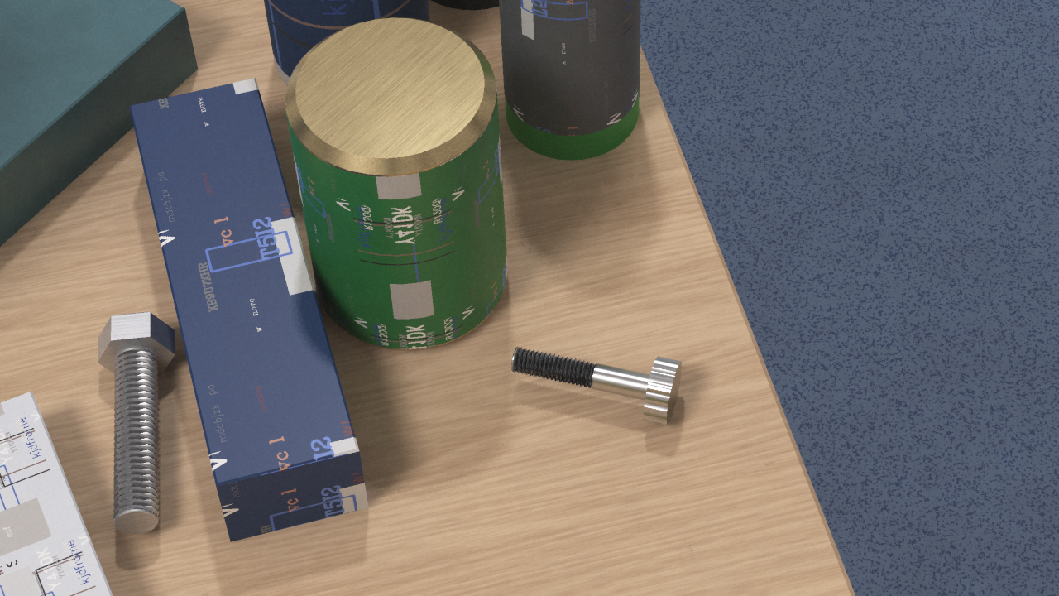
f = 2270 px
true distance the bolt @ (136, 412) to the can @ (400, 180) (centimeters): 14
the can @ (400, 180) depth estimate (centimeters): 77
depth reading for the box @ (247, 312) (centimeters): 82
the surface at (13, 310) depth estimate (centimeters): 87
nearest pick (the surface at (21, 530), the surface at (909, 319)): surface at (21, 530)
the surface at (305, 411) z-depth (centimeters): 80
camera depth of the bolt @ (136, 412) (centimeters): 82
